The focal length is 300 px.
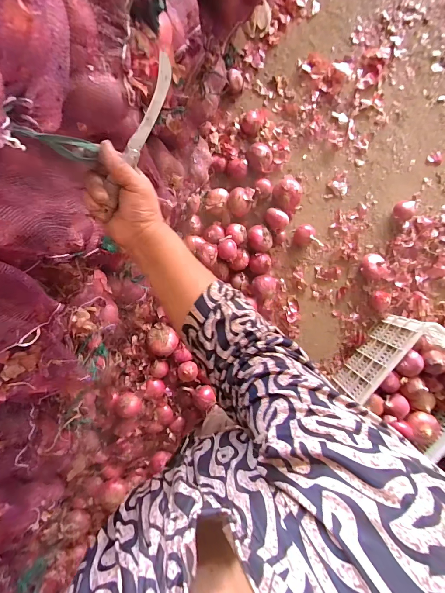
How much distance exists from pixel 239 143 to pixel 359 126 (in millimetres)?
525

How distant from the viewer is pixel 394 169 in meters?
1.266

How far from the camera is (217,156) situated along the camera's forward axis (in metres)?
1.220

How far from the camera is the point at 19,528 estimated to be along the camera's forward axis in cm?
75.4

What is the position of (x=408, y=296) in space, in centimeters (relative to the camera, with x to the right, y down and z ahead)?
(79.2, 0.1, 127.6)

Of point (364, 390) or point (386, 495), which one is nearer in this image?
point (386, 495)

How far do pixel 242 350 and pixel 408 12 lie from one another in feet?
5.429

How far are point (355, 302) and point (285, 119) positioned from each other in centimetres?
83.5

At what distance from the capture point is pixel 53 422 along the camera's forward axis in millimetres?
880

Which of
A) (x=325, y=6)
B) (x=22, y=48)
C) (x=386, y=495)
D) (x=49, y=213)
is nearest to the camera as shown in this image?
(x=386, y=495)

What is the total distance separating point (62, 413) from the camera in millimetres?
917

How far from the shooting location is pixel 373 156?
4.135 ft

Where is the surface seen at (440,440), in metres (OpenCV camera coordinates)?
(0.824, 0.545, 1.133)

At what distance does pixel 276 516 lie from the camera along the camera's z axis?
8.58 inches

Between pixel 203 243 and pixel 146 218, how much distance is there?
0.845m

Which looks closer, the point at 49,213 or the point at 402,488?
the point at 402,488

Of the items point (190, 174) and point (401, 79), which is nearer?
point (190, 174)

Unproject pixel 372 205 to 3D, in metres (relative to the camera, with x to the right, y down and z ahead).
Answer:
(0.641, -0.389, 1.287)

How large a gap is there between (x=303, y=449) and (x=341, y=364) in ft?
4.036

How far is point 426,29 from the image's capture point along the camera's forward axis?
4.020 ft

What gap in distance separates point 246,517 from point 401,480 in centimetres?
11.6

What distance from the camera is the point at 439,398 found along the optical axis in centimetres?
115.8

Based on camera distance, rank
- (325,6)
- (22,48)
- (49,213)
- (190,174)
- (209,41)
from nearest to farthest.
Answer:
(22,48) → (49,213) → (209,41) → (190,174) → (325,6)
